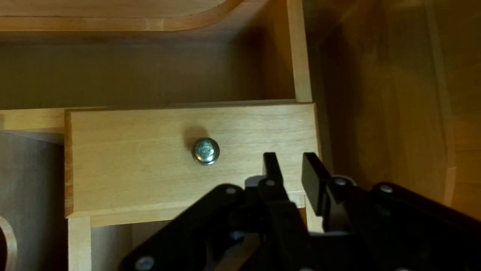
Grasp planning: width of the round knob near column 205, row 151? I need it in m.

Approx. 0.022 m

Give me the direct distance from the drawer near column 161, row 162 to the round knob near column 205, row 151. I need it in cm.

Approx. 4.2 cm

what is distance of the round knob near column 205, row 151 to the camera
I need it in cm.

Approx. 22.5 cm

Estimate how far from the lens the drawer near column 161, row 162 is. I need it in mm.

Approx. 235 mm

